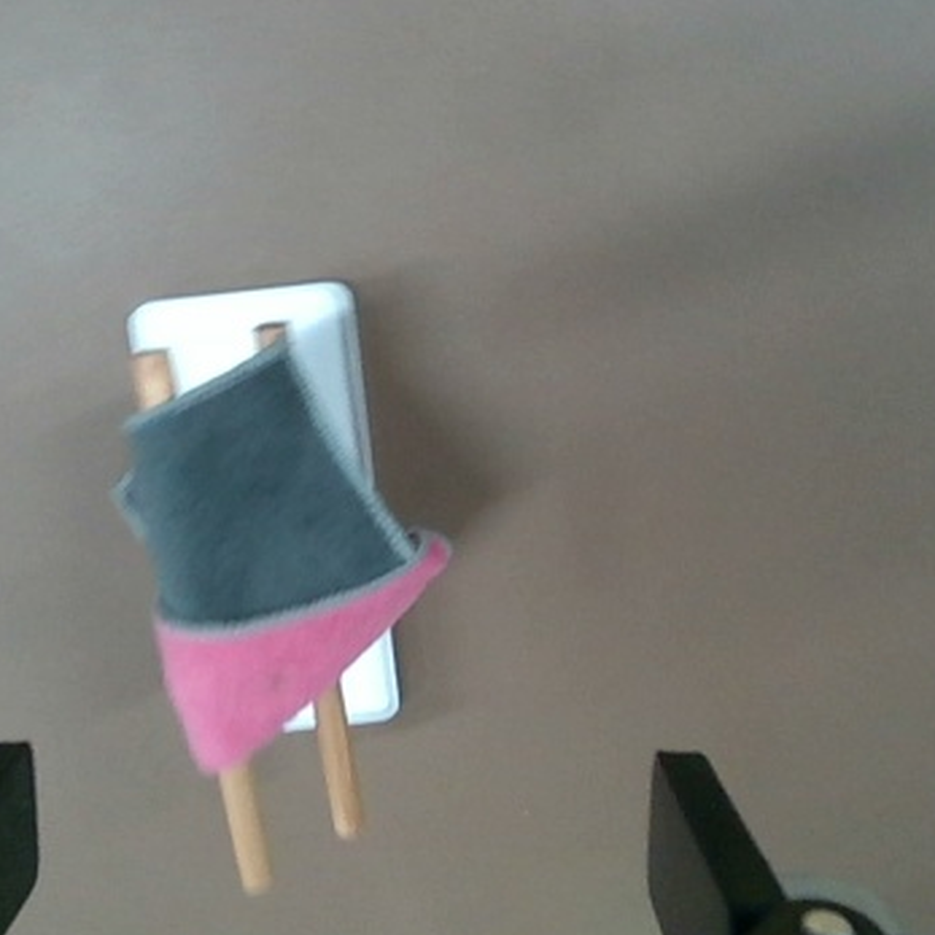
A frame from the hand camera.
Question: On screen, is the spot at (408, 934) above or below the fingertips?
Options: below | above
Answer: below

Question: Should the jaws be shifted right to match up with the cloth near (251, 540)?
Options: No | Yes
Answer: No

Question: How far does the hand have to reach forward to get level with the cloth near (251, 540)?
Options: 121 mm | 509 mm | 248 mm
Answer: 248 mm

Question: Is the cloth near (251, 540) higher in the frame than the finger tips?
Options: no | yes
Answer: yes

